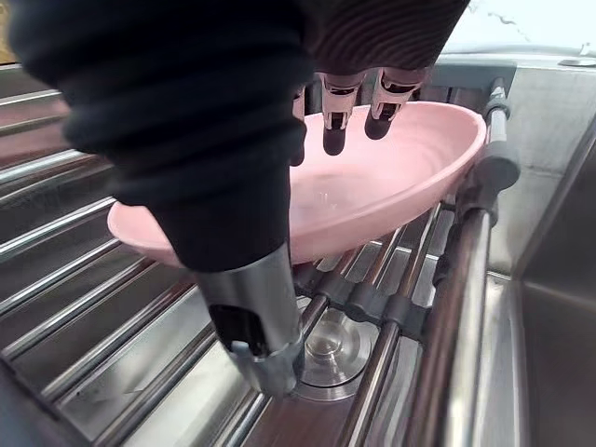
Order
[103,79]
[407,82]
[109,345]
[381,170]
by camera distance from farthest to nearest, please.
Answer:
1. [381,170]
2. [109,345]
3. [407,82]
4. [103,79]

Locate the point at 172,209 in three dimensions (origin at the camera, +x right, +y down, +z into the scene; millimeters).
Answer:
(-21, -4, 49)

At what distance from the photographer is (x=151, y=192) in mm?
46

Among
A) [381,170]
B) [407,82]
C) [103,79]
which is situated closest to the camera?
[103,79]

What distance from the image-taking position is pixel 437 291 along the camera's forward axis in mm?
96

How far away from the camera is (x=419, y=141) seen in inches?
7.70

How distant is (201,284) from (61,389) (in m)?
0.14

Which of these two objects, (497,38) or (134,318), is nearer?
(134,318)

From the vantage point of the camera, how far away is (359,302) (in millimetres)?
135

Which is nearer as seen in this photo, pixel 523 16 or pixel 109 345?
pixel 109 345

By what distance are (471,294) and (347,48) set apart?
0.247 feet

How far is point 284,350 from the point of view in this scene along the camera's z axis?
74 millimetres

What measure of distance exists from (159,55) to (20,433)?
15.5cm

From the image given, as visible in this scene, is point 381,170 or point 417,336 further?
point 381,170

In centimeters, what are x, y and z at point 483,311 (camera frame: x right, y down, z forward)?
(4.8, 1.9, 7.0)

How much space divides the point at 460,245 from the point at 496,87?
0.18 metres

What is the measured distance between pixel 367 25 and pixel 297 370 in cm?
9.7

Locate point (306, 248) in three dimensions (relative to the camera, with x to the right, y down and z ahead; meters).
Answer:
(0.005, 0.005, 0.093)

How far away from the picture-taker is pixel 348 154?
23.5 centimetres

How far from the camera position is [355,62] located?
0.09 metres

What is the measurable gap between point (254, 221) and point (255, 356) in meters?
0.04

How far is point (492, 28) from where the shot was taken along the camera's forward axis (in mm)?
332

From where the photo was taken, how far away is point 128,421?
0.13 m
